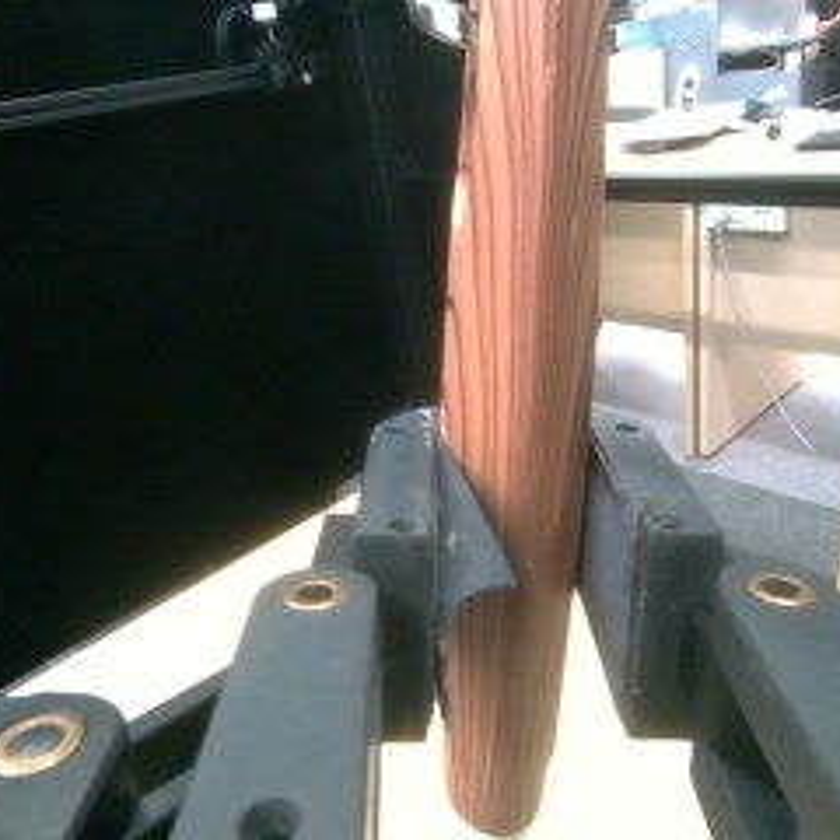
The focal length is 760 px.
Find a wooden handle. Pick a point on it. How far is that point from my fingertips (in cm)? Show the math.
Where the fingertips would meet: pixel (496, 463), depth ≈ 11.2 cm
Wooden handle: pixel (526, 190), depth ≈ 8.3 cm
Forward = object depth - fingertip depth = 8.3 - 11.2 = -2.9 cm
Right of the fingertips ≈ 0.1 cm
Down from the fingertips ≈ -3.1 cm
Distance = √(forward² + right² + down²) = √((-2.9)² + 0.1² + (-3.1)²) = 4.2 cm
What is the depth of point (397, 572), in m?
0.076
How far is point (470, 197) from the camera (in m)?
0.086
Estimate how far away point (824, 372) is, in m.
2.313
